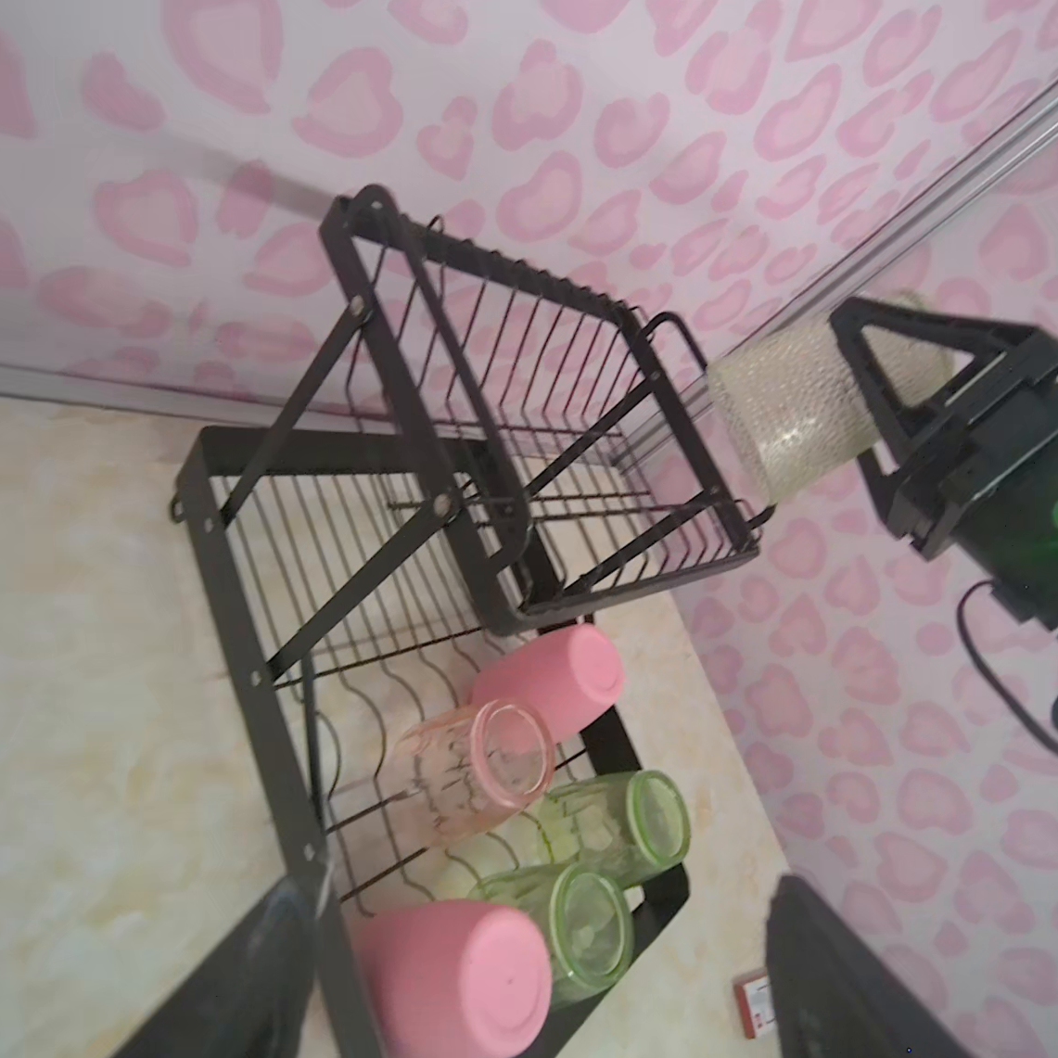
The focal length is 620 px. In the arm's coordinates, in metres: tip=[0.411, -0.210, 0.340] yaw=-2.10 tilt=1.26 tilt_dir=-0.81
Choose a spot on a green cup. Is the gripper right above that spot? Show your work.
Green cup: at (778, 423)
Spot straight below the gripper: (61, 1048)
Offset right in the image ≈ 0.147 m
Offset up in the image ≈ 0.214 m
Image right, in the arm's axes = (cos(yaw), sin(yaw)) = (cos(-2.10), sin(-2.10)) = (-0.505, -0.863)
Image up, in the arm's axes = (-sin(yaw), cos(yaw)) = (0.863, -0.505)
Move = offset right × image right + offset up × image up = 0.147 × (-0.505, -0.863) + 0.214 × (0.863, -0.505) = (0.110, -0.235) m
New position = tip + move = (0.411, -0.210) + (0.110, -0.235) = (0.521, -0.445) m
Length of the move = √(0.110² + (-0.235)²) = 0.259 m
Lined up (within 0.02 m)? 0.259 ≥ 0.02, so no
